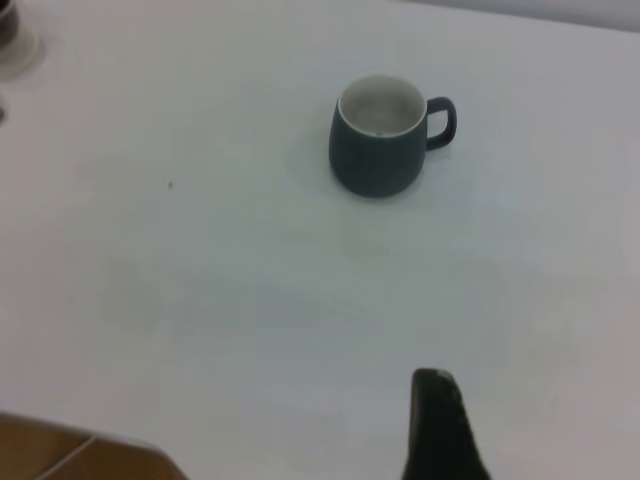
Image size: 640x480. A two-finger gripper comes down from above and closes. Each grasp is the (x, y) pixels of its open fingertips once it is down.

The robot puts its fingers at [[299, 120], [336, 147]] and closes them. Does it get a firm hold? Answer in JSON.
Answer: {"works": false, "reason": "finger_hits_object"}

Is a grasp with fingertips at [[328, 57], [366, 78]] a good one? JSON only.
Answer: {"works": false, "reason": "misses"}

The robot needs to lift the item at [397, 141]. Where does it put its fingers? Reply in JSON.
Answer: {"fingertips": [[330, 124], [429, 132]]}

